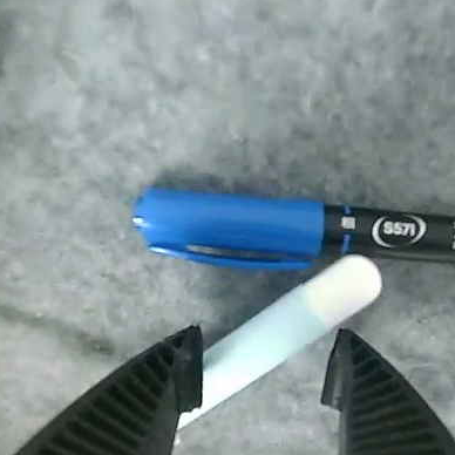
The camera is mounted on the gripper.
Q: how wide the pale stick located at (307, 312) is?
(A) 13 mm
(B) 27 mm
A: A
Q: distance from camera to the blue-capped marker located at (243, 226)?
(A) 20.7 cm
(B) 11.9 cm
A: B
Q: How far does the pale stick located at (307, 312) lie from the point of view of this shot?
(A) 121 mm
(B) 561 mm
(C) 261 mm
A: A
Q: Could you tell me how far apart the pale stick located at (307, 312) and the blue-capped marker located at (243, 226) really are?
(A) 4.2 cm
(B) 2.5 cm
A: B
